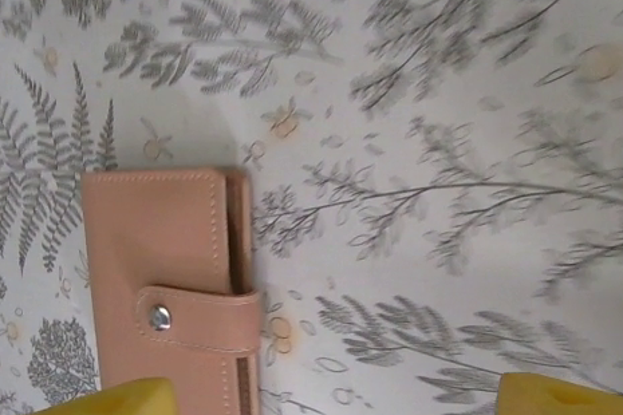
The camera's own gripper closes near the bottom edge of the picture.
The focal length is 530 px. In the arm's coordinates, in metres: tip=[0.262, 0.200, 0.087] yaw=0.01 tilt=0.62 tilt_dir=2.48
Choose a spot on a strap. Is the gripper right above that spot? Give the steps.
Strap: at (217, 323)
Where the gripper would land: (454, 304)
Gap right in the picture ≈ -0.075 m
Gap up in the picture ≈ -0.010 m
Picture right, in the arm's axes = (cos(yaw), sin(yaw)) = (cos(0.01), sin(0.01)) = (1.000, 0.010)
Picture up, in the arm's axes = (-sin(yaw), cos(yaw)) = (-0.010, 1.000)
Move = gap right * picture right + gap up * picture up = -0.075 * (1.000, 0.010) + (-0.010) * (-0.010, 1.000) = (-0.075, -0.011) m
Goal = tip + move = (0.262, 0.200) + (-0.075, -0.011) = (0.187, 0.189) m
Length of the move = sqrt((-0.075)^2 + (-0.011)^2) = 0.076 m
Lined up (within 0.02 m)? 0.076 >= 0.02, so no
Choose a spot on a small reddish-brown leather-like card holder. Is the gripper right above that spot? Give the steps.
Small reddish-brown leather-like card holder: at (176, 305)
Where the gripper would land: (454, 304)
Gap right in the picture ≈ -0.092 m
Gap up in the picture ≈ -0.006 m
Picture right, in the arm's axes = (cos(yaw), sin(yaw)) = (cos(0.01), sin(0.01)) = (1.000, 0.010)
Picture up, in the arm's axes = (-sin(yaw), cos(yaw)) = (-0.010, 1.000)
Move = gap right * picture right + gap up * picture up = -0.092 * (1.000, 0.010) + (-0.006) * (-0.010, 1.000) = (-0.092, -0.007) m
Goal = tip + move = (0.262, 0.200) + (-0.092, -0.007) = (0.170, 0.193) m
Length of the move = sqrt((-0.092)^2 + (-0.007)^2) = 0.092 m
Lined up (within 0.02 m)? 0.092 >= 0.02, so no
